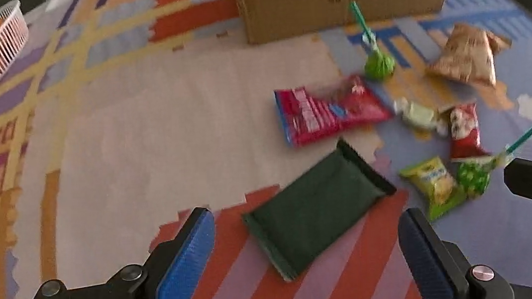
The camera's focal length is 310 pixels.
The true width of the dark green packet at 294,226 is 47 mm.
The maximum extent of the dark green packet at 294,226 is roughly 86 mm.
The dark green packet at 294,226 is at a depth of 182 mm.
